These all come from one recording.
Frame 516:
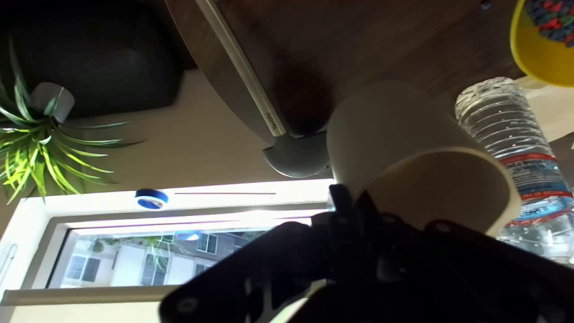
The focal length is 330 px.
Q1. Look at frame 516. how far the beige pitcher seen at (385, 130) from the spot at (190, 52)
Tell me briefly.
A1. Somewhere around 0.227 m.

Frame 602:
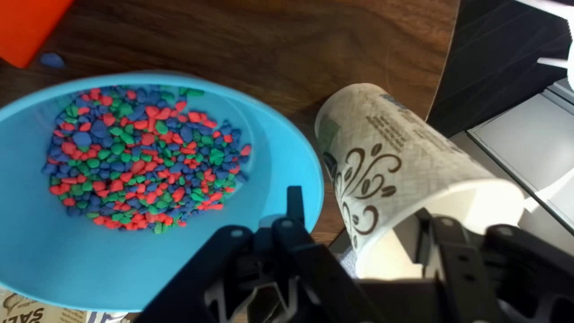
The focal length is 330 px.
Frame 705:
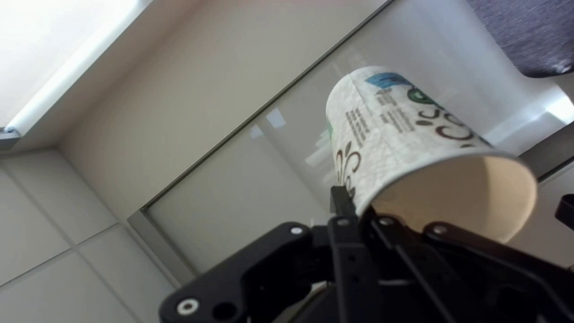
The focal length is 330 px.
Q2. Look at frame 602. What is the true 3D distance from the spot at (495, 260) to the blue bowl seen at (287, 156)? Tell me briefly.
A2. Roughly 0.113 m in a straight line.

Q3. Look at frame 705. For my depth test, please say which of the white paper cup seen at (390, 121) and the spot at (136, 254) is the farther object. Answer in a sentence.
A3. The spot at (136, 254) is the more distant one.

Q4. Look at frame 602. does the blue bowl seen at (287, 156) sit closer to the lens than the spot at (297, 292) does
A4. no

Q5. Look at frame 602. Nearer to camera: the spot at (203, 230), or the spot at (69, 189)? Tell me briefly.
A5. The spot at (69, 189), I think.

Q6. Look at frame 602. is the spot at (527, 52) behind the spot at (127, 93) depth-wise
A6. yes

